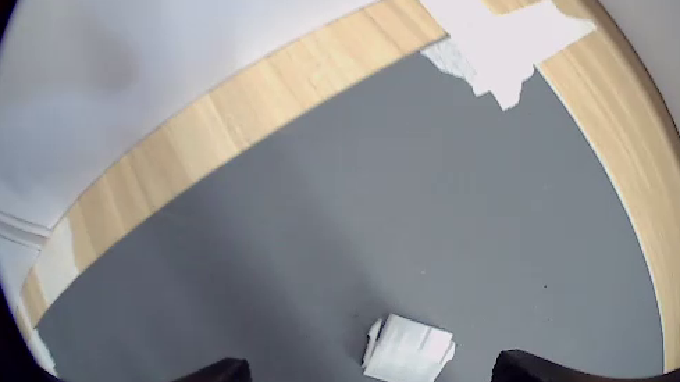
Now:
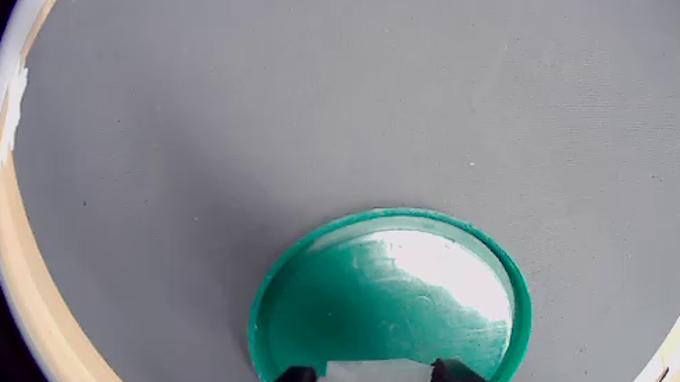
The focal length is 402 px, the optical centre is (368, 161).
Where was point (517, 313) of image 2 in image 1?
out of view
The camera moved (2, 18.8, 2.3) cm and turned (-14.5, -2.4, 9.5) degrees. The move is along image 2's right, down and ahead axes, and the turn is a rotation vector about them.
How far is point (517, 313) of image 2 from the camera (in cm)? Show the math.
In image 1: out of view, so can't triangulate
Estimated depth ≈ 10.3 cm
